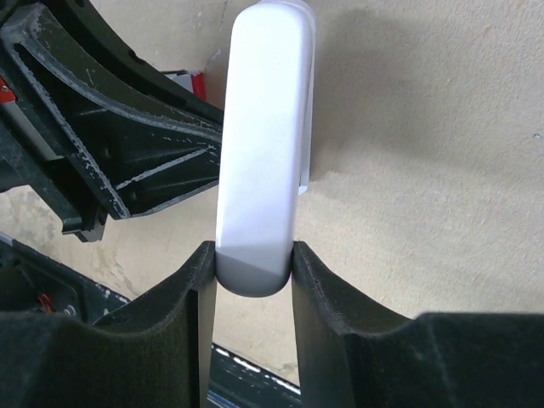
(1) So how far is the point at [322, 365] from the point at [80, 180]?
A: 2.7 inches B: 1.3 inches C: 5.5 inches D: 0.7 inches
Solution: C
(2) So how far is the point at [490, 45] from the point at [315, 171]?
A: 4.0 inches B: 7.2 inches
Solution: A
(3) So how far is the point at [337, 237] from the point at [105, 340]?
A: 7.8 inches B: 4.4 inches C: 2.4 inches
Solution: A
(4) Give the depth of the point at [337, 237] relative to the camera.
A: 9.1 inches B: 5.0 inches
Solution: A
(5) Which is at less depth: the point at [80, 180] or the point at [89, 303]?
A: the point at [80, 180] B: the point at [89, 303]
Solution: A
